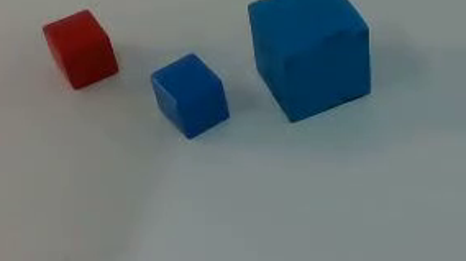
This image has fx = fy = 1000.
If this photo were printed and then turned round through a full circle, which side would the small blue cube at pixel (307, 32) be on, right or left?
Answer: right
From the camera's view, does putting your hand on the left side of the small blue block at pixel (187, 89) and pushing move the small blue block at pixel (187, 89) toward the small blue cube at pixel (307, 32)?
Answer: yes
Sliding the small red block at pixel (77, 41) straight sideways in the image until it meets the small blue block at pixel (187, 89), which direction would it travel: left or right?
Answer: right
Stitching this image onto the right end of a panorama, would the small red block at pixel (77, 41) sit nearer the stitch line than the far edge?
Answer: yes
